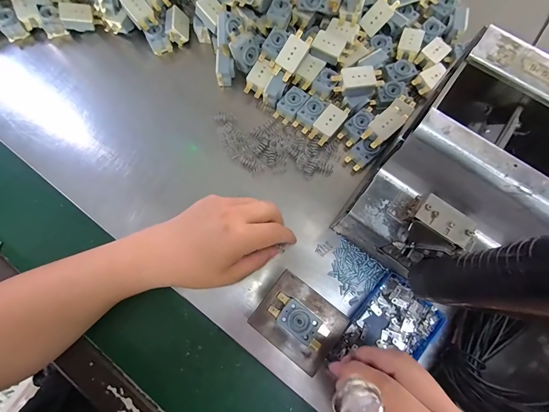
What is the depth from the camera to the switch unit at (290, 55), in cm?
34.7
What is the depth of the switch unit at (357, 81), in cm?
34.2
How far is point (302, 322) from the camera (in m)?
0.26
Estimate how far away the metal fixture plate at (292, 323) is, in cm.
27.4
